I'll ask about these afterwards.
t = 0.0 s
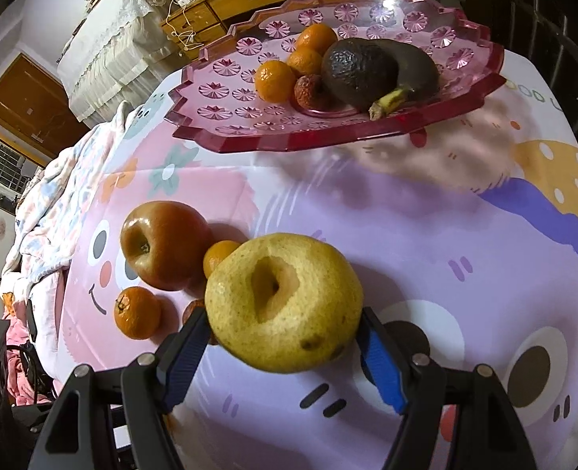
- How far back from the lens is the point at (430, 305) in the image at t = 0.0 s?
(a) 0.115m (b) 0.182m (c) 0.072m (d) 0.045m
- (a) 0.115m
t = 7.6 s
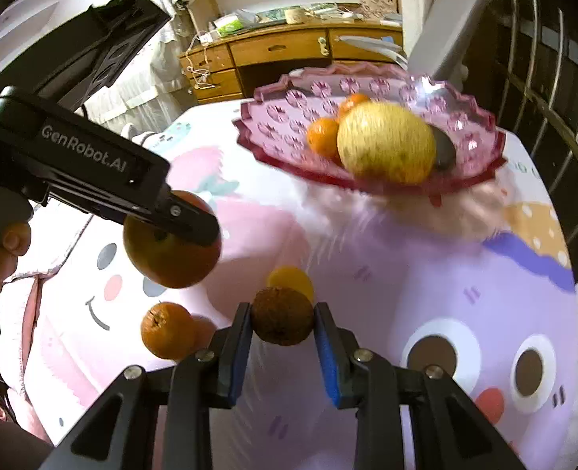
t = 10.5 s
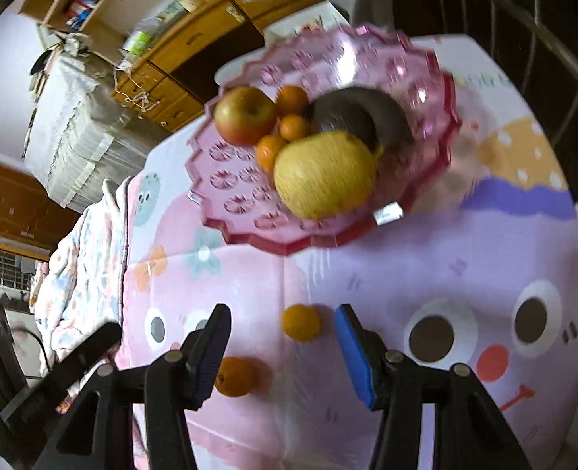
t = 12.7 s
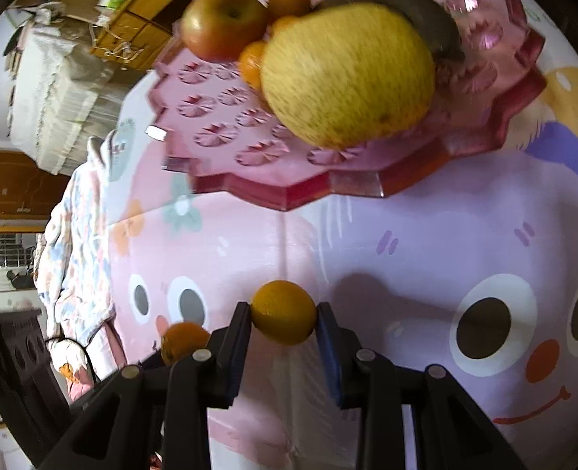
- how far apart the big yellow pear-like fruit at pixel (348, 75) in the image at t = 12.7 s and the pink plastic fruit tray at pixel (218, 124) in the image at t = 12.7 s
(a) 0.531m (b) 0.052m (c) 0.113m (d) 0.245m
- (c) 0.113m
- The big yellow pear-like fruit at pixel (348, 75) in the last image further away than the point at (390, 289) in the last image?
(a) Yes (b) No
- (b) No
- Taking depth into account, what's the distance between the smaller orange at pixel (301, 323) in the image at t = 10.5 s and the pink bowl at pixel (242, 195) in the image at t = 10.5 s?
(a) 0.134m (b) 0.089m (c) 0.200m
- (a) 0.134m
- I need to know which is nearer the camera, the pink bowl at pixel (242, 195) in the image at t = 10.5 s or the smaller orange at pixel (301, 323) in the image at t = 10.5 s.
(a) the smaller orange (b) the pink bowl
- (a) the smaller orange
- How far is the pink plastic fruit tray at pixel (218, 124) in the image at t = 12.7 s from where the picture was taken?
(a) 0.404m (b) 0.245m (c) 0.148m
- (c) 0.148m
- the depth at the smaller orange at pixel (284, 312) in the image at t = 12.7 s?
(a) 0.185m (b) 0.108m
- (b) 0.108m
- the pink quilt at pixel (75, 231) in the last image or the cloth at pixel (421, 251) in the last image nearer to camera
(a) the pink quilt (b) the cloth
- (b) the cloth
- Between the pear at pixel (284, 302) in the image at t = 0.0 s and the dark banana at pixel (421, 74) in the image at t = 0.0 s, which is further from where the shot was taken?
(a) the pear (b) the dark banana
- (b) the dark banana
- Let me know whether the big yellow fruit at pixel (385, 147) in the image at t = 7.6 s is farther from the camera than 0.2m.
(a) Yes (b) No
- (b) No
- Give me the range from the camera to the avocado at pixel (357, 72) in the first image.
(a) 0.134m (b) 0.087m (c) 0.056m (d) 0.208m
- (a) 0.134m
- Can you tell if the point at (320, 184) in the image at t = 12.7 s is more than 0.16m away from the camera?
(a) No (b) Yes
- (a) No
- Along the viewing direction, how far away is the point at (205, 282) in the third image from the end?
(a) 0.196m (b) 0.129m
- (a) 0.196m
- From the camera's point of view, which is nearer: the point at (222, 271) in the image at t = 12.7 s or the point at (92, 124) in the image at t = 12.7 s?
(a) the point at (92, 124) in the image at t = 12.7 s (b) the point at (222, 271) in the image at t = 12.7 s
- (b) the point at (222, 271) in the image at t = 12.7 s
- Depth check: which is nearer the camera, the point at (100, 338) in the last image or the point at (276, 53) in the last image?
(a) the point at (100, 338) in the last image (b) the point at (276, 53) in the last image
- (b) the point at (276, 53) in the last image
